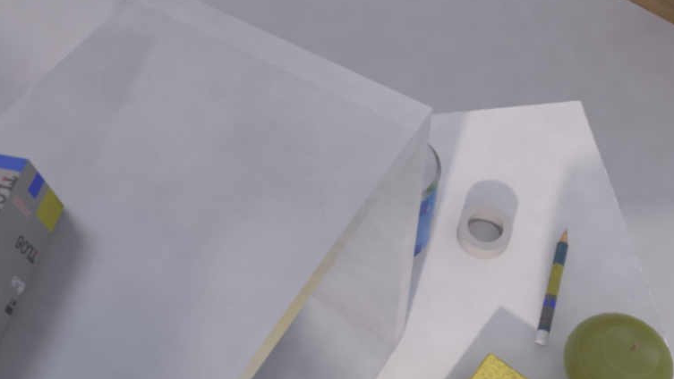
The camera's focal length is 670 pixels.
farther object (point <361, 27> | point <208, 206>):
point <361, 27>
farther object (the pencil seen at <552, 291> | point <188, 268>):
the pencil seen at <552, 291>
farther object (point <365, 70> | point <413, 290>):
point <365, 70>
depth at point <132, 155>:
30.2 centimetres
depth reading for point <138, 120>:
31.2 centimetres
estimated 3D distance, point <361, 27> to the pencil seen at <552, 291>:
159.9 centimetres
